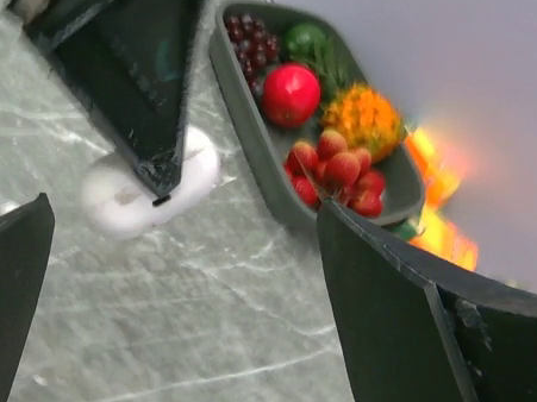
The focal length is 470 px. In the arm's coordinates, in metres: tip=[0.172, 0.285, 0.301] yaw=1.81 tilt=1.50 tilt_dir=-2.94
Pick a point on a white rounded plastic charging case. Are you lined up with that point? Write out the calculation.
White rounded plastic charging case: at (117, 203)
Spot straight below the gripper: (31, 369)
Offset right in the image ≈ -0.008 m, after correcting for the viewing angle (in raw pixels, the point is right of the landing spot)
Offset up in the image ≈ 0.026 m
Image right, in the arm's axes = (cos(yaw), sin(yaw)) = (cos(1.81), sin(1.81)) = (-0.237, 0.972)
Image up, in the arm's axes = (-sin(yaw), cos(yaw)) = (-0.972, -0.237)
Move = offset right × image right + offset up × image up = -0.008 × (-0.237, 0.972) + 0.026 × (-0.972, -0.237) = (-0.023, -0.014) m
Target = tip + move = (0.172, 0.285) + (-0.023, -0.014) = (0.149, 0.271) m
Distance to move = √((-0.023)² + (-0.014)²) = 0.027 m
Lined up (within 0.02 m)? 0.027 ≥ 0.02, so no
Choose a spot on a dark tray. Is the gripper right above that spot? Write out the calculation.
Dark tray: at (266, 144)
Spot straight below the gripper: (31, 369)
Offset right in the image ≈ 0.202 m
Offset up in the image ≈ 0.249 m
Image right, in the arm's axes = (cos(yaw), sin(yaw)) = (cos(1.81), sin(1.81)) = (-0.237, 0.972)
Image up, in the arm's axes = (-sin(yaw), cos(yaw)) = (-0.972, -0.237)
Move = offset right × image right + offset up × image up = 0.202 × (-0.237, 0.972) + 0.249 × (-0.972, -0.237) = (-0.290, 0.137) m
Target = tip + move = (0.172, 0.285) + (-0.290, 0.137) = (-0.118, 0.422) m
Distance to move = √((-0.290)² + 0.137²) = 0.321 m
Lined up (within 0.02 m)? 0.321 ≥ 0.02, so no
